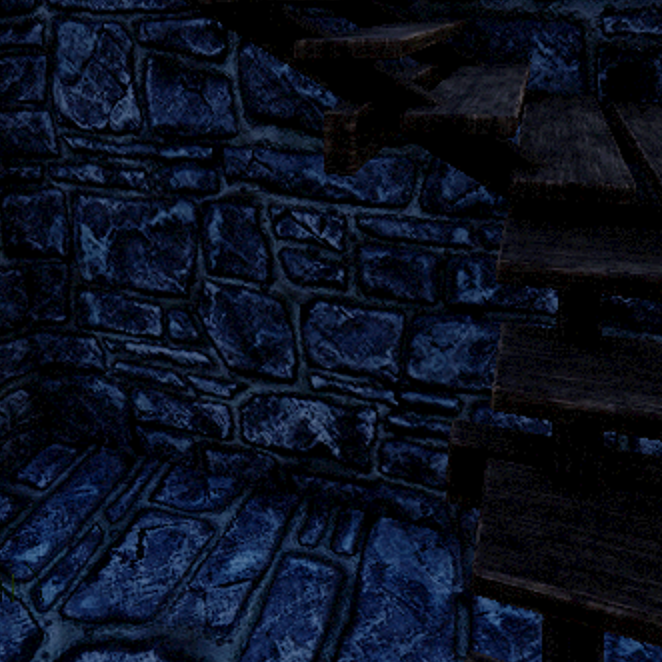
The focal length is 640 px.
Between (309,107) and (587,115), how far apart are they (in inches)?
69.2

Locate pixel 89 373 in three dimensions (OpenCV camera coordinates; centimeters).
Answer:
(-214, 34, 564)

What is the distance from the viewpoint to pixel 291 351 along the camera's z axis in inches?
192

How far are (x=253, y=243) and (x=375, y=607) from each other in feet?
8.36

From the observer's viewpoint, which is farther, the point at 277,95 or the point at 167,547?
the point at 167,547

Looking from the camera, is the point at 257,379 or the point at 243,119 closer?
the point at 243,119

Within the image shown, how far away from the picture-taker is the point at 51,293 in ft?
17.4

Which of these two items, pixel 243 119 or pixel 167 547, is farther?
pixel 167 547

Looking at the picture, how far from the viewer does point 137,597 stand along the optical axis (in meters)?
4.65

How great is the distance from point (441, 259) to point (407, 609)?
230 centimetres

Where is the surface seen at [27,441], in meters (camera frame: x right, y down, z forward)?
(-2.73, 0.95, 5.80)

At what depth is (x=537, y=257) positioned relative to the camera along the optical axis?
66.9 inches

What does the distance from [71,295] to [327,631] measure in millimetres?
3171

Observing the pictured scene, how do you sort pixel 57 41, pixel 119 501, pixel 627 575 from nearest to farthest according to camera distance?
pixel 627 575 → pixel 57 41 → pixel 119 501

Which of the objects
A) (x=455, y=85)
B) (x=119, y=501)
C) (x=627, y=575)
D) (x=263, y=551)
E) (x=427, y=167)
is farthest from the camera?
(x=119, y=501)

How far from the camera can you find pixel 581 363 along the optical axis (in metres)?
1.61

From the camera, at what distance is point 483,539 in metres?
1.39

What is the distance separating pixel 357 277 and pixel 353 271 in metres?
0.05

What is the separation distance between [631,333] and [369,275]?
1.62 metres

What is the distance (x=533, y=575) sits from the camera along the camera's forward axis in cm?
132

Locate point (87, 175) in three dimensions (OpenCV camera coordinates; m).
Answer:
(-1.90, -1.21, 4.70)

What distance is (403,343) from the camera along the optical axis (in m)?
4.55

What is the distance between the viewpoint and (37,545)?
197 inches
